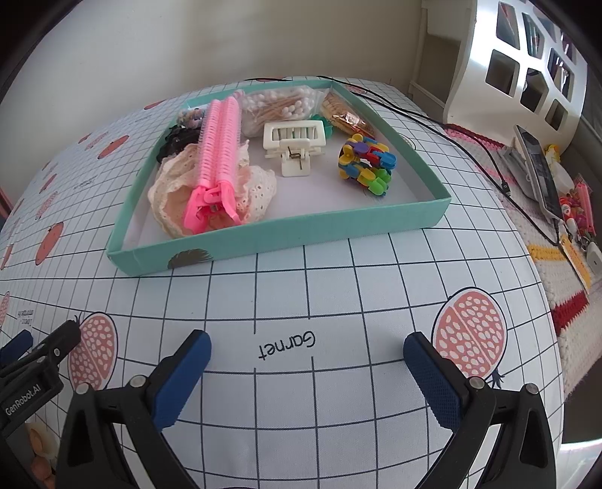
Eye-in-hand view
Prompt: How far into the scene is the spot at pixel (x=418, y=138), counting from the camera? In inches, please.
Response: 9.2 inches.

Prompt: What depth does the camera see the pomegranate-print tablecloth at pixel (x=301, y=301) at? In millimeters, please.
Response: 127 millimeters.

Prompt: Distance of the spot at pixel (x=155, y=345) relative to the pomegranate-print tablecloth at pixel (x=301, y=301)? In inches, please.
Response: 3.6 inches.

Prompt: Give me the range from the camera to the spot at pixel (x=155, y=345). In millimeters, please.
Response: 111 millimeters.

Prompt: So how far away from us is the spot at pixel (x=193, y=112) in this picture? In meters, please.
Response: 0.160 meters.

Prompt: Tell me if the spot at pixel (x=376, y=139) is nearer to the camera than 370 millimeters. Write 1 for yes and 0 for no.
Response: 1

